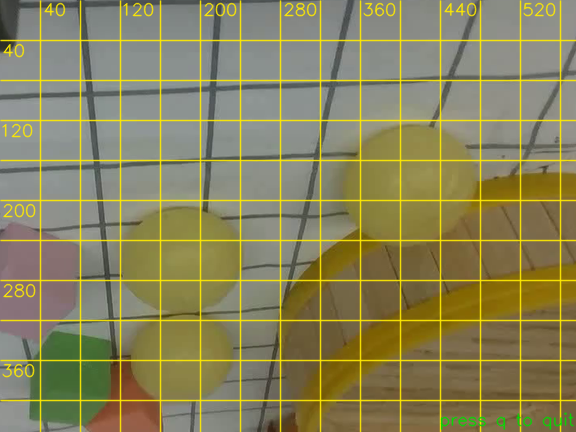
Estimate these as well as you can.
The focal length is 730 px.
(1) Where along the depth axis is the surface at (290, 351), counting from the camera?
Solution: 0.402 m
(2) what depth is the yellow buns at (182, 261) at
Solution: 0.319 m
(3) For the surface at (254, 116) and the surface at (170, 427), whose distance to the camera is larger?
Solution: the surface at (170, 427)
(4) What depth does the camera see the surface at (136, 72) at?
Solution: 0.271 m
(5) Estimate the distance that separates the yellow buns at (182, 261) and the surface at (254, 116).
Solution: 0.072 m
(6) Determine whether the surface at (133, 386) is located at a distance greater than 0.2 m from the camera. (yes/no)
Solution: yes
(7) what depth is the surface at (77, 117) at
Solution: 0.281 m
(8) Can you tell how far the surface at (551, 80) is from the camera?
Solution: 0.323 m
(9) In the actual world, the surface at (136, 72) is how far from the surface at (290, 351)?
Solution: 0.192 m
